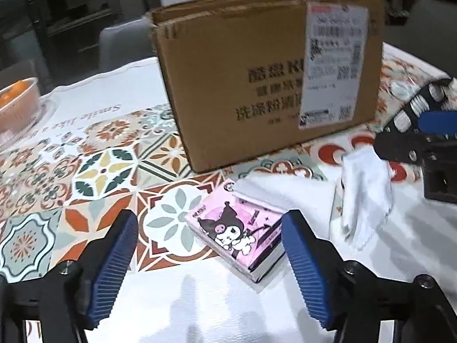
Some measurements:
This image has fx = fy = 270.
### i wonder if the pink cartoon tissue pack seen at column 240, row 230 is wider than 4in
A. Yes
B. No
B

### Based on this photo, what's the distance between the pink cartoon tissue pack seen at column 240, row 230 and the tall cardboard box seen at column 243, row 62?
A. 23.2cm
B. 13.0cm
B

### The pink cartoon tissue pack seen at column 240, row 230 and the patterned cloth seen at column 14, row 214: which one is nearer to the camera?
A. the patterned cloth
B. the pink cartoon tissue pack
B

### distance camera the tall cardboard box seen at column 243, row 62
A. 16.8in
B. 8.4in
B

